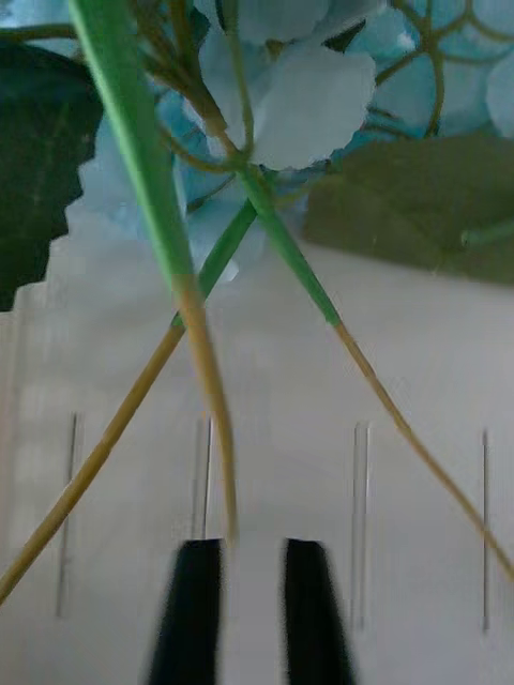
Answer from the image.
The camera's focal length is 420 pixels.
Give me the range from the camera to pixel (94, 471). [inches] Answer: Maybe 6.3 inches.
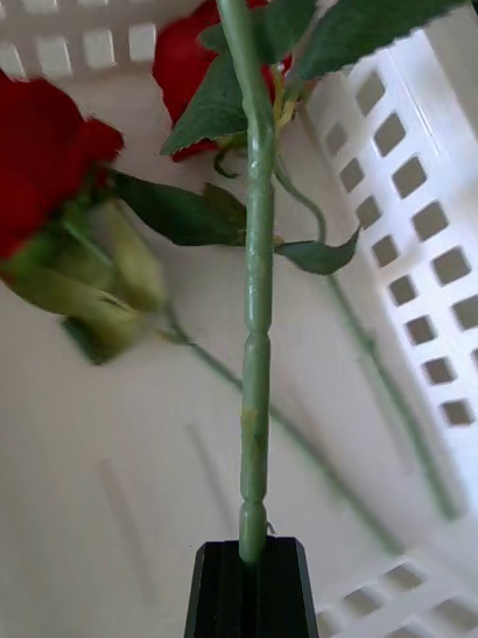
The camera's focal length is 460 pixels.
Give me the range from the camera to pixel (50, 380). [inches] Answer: Maybe 9.1 inches.
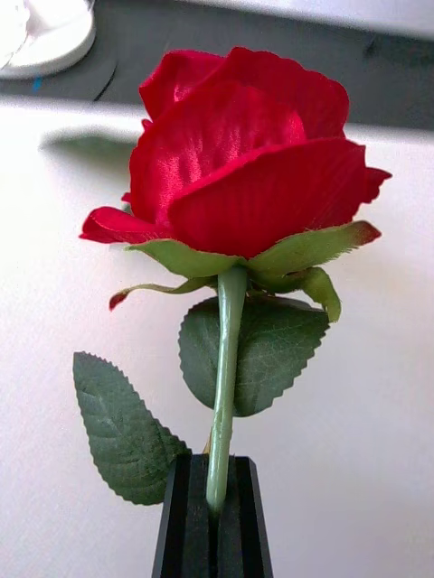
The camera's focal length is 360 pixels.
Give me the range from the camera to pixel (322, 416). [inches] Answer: Maybe 6.4 inches.
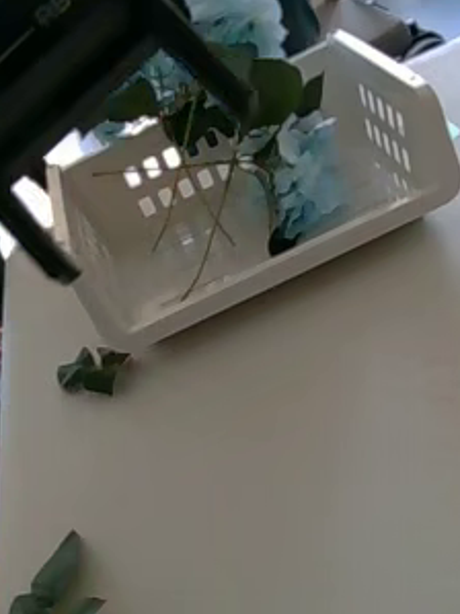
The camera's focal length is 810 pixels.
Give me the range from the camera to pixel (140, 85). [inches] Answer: Maybe 34.8 inches.
